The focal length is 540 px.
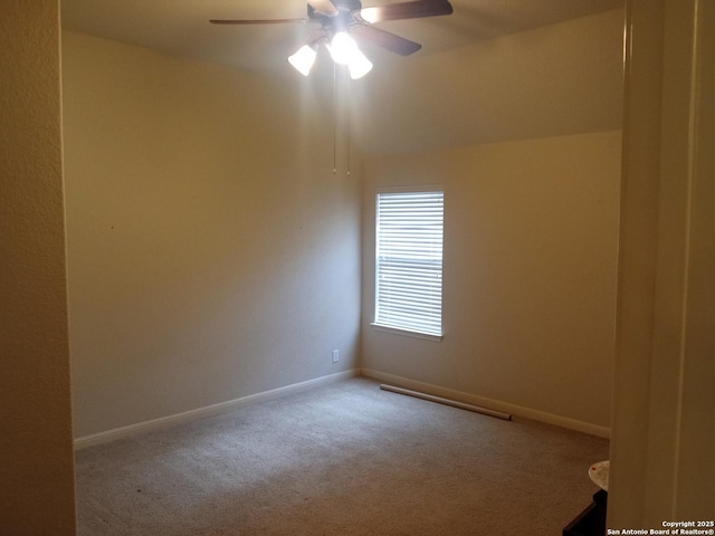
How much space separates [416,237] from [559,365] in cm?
185

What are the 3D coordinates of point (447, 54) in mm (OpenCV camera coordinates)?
(687, -1635, 4145)

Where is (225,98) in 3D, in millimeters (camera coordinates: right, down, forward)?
(-1125, -1438, 4609)

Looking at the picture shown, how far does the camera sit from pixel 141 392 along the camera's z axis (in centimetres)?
423

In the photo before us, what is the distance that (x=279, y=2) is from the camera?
327cm

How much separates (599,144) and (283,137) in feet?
8.89

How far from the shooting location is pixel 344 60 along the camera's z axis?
3125 millimetres

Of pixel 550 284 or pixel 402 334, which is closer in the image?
pixel 550 284

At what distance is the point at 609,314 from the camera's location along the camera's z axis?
4164 mm

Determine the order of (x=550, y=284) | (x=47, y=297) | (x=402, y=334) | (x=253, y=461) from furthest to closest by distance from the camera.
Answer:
(x=402, y=334) → (x=550, y=284) → (x=253, y=461) → (x=47, y=297)

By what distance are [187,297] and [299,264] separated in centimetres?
120

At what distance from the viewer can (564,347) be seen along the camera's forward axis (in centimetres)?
445

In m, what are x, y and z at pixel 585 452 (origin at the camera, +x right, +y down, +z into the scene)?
(1.65, 1.33, 3.91)

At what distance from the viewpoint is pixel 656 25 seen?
1.45 feet

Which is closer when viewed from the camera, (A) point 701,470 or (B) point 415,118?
(A) point 701,470

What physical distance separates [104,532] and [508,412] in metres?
3.27

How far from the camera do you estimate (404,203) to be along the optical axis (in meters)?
5.56

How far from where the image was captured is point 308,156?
17.3 feet

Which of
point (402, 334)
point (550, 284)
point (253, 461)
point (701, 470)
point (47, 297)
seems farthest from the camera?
point (402, 334)

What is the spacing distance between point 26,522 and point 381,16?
8.59 feet

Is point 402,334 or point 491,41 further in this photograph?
point 402,334

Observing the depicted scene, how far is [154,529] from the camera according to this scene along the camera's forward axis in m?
2.91

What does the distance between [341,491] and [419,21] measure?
301cm
